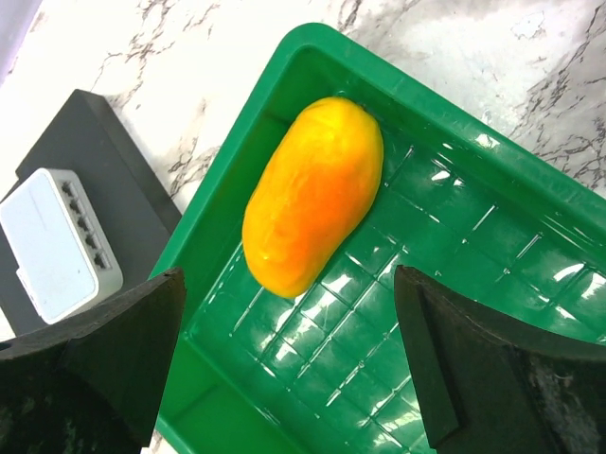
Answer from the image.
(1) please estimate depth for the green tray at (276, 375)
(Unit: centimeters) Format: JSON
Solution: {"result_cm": 26.3}
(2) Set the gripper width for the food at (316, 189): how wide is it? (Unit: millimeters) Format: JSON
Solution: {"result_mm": 57}
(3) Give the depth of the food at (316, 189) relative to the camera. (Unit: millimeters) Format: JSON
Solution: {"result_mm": 185}
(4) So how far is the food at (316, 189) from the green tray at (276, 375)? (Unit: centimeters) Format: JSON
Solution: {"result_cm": 14.9}
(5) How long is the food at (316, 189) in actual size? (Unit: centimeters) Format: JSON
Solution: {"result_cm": 10.9}
